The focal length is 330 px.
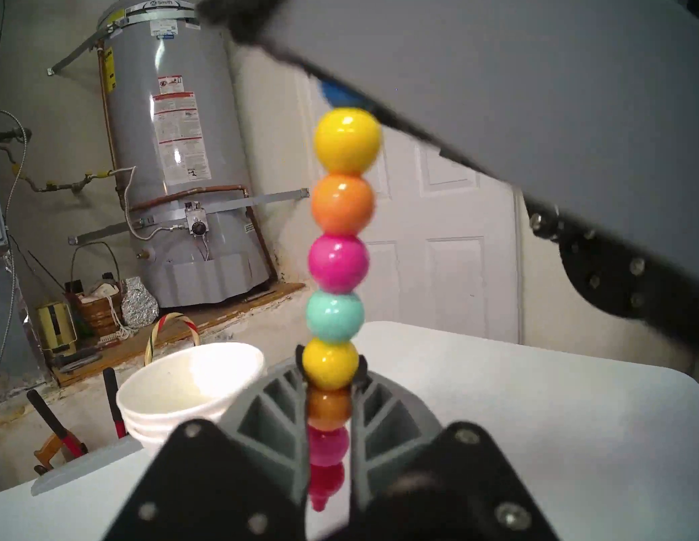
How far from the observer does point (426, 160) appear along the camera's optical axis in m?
1.221

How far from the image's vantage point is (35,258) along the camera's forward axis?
49.24 inches

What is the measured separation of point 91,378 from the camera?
88.3cm

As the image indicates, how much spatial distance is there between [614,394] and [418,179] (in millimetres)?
1073

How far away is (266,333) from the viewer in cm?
145.6

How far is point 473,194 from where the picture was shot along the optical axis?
45.27 inches

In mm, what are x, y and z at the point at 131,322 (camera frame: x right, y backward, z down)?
(-926, -1273, 217)

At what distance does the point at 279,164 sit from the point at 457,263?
0.973 metres

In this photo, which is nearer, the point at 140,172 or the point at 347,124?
the point at 347,124

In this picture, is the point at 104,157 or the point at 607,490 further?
the point at 104,157

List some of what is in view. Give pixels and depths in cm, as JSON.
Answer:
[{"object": "yellow bead", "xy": [330, 363], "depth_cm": 9.2}]

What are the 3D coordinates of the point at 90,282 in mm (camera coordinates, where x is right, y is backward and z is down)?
(-1222, -1368, 50)

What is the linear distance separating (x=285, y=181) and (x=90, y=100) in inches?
44.17

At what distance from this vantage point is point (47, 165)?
4.188ft

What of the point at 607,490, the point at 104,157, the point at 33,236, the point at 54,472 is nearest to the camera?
the point at 607,490

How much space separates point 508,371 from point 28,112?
6.831 ft

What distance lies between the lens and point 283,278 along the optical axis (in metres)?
1.801

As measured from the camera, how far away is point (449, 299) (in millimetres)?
1299
